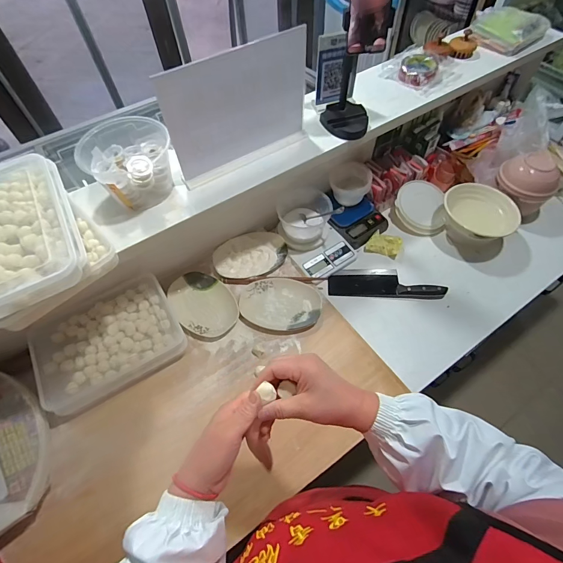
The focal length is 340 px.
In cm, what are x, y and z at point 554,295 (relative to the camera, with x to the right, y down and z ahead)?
(141.9, 7.3, 175.3)

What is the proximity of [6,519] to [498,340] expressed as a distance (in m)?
1.930

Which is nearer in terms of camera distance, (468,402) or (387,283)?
(387,283)

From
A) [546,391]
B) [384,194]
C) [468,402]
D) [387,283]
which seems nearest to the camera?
[387,283]

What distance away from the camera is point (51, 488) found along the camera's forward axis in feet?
2.130

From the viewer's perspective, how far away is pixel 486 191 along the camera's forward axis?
0.937 metres

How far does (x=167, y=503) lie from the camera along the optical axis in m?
0.352

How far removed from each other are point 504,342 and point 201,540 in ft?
5.968

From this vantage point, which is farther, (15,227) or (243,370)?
(243,370)

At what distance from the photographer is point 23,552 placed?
0.598 meters

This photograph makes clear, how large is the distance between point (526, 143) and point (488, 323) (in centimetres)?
55.1

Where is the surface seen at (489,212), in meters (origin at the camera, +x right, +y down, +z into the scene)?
(0.569, -0.188, 0.924)

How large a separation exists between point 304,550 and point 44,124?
2.228 meters

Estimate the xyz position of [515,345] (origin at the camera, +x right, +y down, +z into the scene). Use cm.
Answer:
(116.2, 31.8, 167.5)

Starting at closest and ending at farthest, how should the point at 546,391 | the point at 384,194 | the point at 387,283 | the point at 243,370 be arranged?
the point at 243,370 < the point at 387,283 < the point at 384,194 < the point at 546,391

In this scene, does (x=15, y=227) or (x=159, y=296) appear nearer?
(x=15, y=227)

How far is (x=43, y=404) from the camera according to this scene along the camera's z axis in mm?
672

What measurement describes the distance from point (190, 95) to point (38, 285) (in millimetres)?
393

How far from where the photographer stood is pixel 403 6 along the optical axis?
2.040 metres

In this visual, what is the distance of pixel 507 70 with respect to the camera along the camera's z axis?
1.099 metres

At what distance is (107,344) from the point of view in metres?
0.741

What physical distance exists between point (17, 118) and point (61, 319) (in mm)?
1535

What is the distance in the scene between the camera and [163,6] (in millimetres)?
1754
